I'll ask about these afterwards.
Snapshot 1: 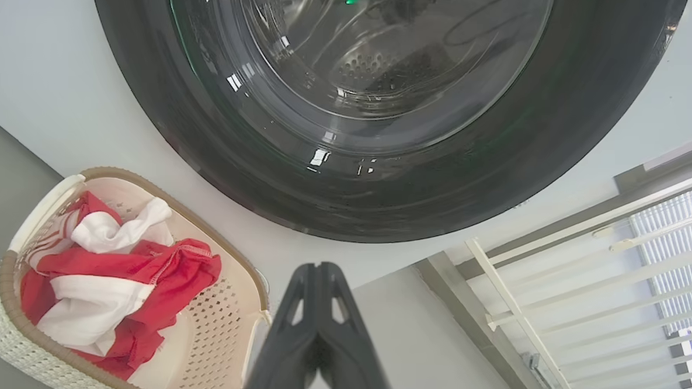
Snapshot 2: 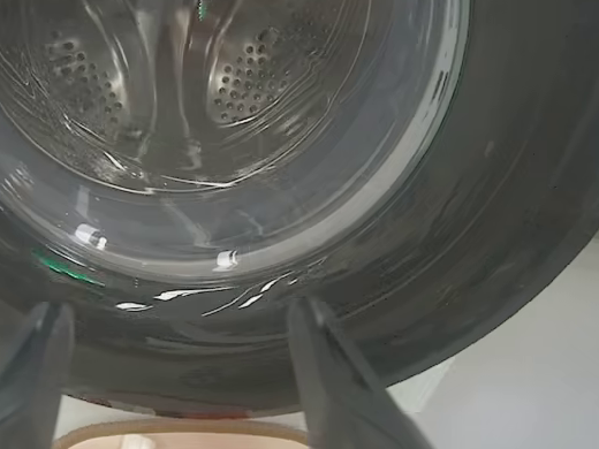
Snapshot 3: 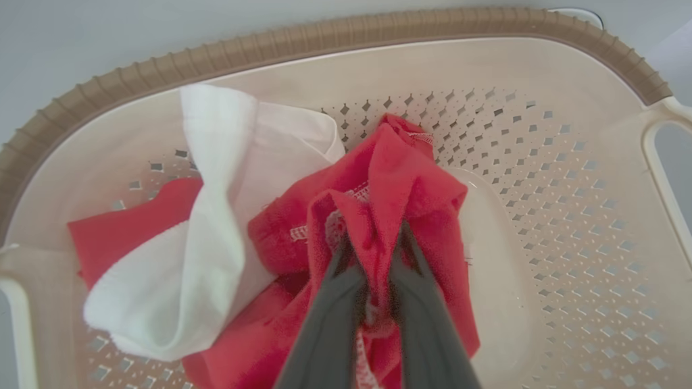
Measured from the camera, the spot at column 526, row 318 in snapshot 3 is 21 centimetres away.
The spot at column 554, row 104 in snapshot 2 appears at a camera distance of 33 centimetres.
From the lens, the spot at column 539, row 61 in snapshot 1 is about 34 centimetres away.
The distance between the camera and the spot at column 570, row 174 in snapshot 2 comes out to 33 centimetres.
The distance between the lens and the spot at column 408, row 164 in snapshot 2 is 37 centimetres.
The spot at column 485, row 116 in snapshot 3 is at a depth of 17 centimetres.
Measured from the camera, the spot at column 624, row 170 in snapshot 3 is 13 centimetres away.
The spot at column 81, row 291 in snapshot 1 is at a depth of 34 centimetres.
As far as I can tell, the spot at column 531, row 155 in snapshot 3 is 17 centimetres from the camera.
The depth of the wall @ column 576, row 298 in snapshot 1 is 163 centimetres.
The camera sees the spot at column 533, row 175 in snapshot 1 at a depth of 37 centimetres.
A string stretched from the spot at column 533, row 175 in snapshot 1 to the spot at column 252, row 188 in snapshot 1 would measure 28 centimetres.
